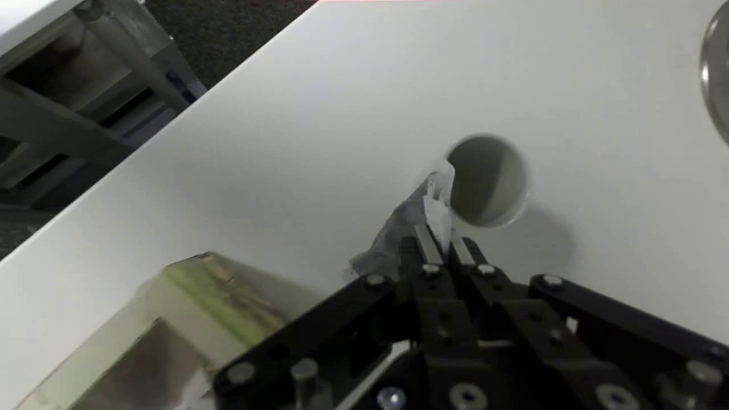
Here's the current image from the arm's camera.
In this image, pixel 199,58 is behind pixel 503,99 by roughly 93.3 cm.
The depth of the tea box at 222,299 is 25.1 cm.
Between pixel 685,150 and pixel 321,114, the one closer to the camera is pixel 321,114.
Pixel 181,91 is at a depth of 122.6 cm.
Measured in 3D, the distance from the tea box at 222,299 to pixel 199,58 is 128.8 cm.
From the look of it, pixel 622,196 is 42.8 cm from the camera.
The picture puts pixel 246,49 at a depth of 136.9 cm.
Straight-line distance, pixel 503,99 to pixel 181,91: 108.7 cm.
